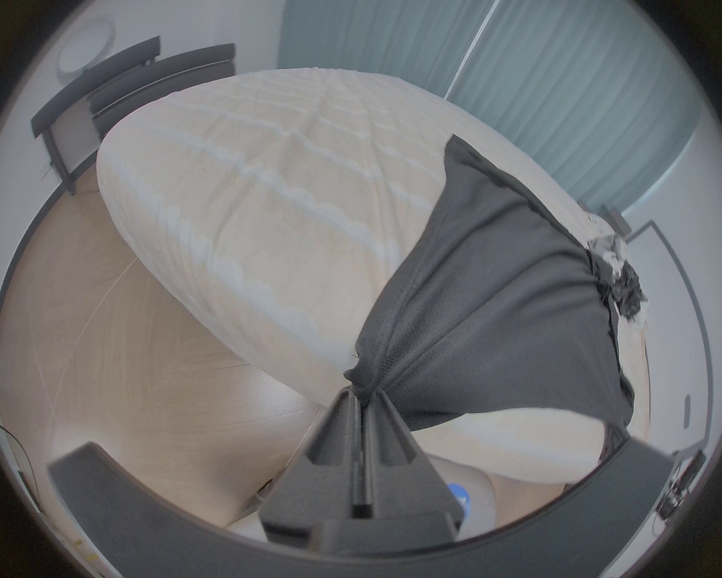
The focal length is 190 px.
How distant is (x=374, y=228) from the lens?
0.460 feet

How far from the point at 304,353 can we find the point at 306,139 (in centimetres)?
21.3

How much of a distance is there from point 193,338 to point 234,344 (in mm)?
447

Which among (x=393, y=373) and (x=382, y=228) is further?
(x=382, y=228)

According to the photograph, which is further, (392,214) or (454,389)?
(392,214)

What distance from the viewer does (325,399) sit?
5.36 inches

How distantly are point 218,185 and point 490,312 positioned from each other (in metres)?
0.227

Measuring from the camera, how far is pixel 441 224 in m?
0.154

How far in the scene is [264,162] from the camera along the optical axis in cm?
14.3

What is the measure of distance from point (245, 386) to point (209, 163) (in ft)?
1.665

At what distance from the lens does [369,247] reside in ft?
0.433

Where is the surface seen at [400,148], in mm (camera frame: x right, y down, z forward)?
(52, -185, 220)

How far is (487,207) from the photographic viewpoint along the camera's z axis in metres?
0.178

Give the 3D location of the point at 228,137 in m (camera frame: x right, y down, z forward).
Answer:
(-0.141, -0.161, 0.150)

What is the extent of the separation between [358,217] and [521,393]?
18.1 cm

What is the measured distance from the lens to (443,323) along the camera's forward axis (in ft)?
0.377

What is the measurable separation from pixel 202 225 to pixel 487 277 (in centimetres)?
21.4

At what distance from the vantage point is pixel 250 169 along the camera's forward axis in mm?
137

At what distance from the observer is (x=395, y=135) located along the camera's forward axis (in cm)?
23.8

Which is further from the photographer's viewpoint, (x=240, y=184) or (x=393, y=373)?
(x=240, y=184)

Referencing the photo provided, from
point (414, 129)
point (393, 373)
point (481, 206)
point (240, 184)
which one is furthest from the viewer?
point (414, 129)

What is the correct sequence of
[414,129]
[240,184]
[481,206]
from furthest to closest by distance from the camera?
[414,129]
[481,206]
[240,184]

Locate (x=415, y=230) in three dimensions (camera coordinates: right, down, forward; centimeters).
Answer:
(4.4, -4.7, 15.1)
